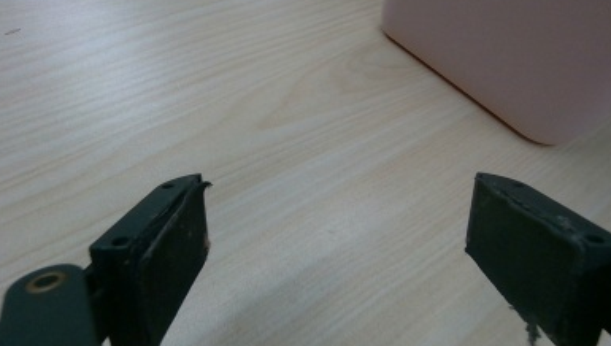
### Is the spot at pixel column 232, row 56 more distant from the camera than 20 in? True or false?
false

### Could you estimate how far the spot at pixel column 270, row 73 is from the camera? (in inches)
8.3 in

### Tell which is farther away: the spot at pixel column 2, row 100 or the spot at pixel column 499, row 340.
the spot at pixel column 2, row 100

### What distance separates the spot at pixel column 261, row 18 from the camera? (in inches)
9.6 in

